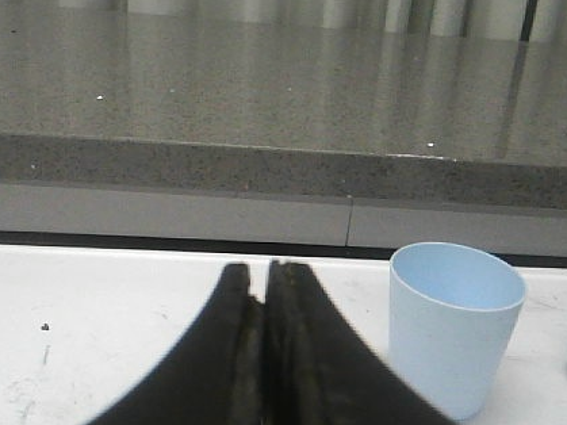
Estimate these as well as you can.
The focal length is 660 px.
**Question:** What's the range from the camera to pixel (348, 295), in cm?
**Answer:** 51.3

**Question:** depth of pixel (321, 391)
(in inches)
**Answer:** 3.0

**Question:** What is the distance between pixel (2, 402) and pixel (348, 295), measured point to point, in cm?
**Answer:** 25.0

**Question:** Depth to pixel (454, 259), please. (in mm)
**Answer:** 424

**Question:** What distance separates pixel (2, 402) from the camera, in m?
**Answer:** 0.378

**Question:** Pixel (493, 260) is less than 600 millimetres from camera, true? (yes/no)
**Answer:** Yes.

